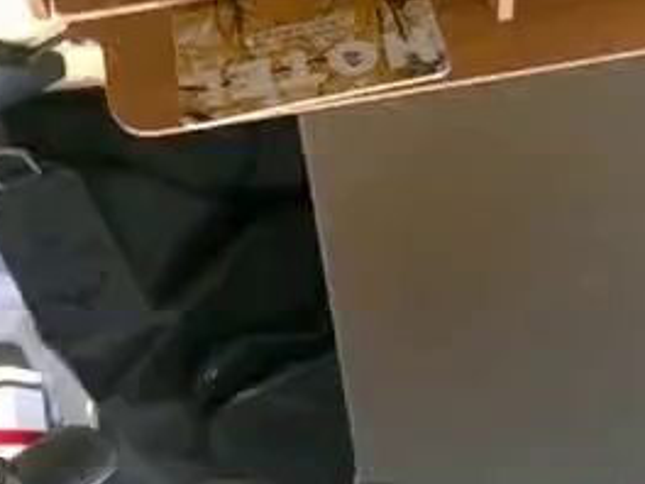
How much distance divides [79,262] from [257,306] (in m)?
0.116

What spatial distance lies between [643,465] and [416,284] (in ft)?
0.310

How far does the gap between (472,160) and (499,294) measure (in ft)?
0.172

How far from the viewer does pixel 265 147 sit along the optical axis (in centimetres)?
68.9

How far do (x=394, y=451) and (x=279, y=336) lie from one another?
1.015 ft

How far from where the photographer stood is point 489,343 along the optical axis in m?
0.367

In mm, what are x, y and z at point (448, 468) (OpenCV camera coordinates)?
(40, 74, 350)

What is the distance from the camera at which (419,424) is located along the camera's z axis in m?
0.356

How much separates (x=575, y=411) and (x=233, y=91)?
19.3 cm

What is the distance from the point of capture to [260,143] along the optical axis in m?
0.686

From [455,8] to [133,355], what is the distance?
0.421 metres

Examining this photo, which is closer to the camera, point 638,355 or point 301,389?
point 638,355

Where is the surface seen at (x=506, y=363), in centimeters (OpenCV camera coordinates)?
(6.1, 4.1, 36.4)

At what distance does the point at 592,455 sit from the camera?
351 mm

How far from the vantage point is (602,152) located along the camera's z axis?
394mm

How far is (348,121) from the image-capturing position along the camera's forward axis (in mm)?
400

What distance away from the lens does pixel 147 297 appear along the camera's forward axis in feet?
2.034

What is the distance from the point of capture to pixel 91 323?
0.624 m

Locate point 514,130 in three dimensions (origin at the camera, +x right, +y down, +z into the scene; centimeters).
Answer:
(7.0, -4.1, 39.8)
